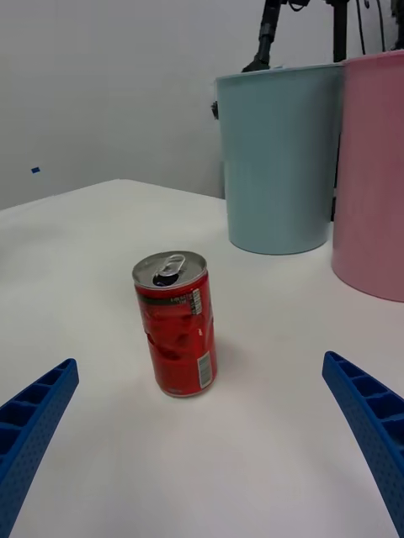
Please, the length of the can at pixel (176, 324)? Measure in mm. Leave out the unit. 112
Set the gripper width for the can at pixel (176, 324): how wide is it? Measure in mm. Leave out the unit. 50
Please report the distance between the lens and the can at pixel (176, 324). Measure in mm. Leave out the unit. 222
